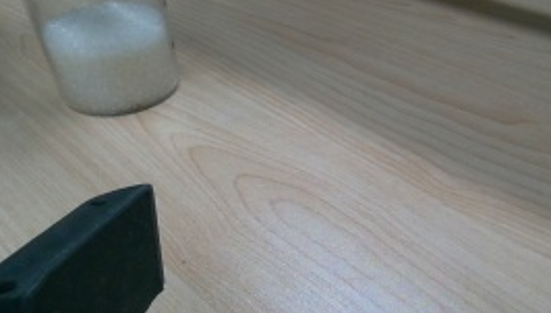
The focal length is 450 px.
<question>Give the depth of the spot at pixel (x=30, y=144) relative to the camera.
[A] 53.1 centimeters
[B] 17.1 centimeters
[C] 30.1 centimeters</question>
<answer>C</answer>
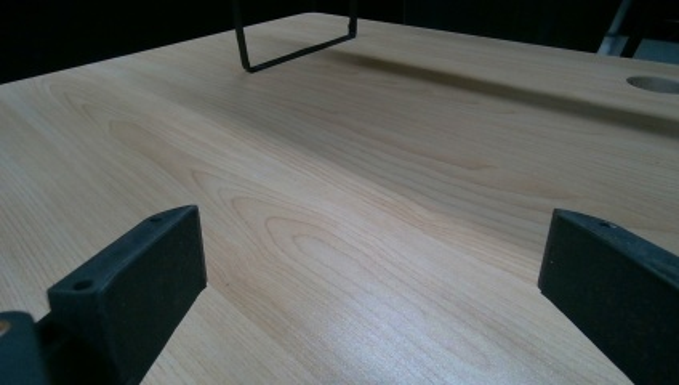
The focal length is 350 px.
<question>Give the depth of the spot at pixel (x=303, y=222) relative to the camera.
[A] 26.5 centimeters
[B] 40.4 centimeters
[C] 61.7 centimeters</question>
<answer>A</answer>
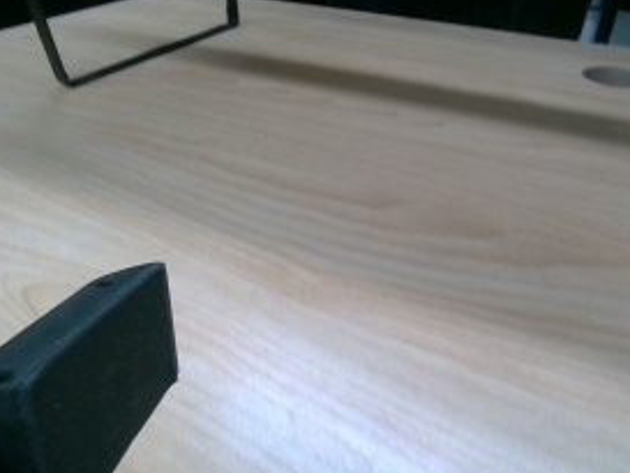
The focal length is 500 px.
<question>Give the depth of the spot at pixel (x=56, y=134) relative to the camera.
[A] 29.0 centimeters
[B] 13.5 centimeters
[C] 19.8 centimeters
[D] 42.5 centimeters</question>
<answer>D</answer>
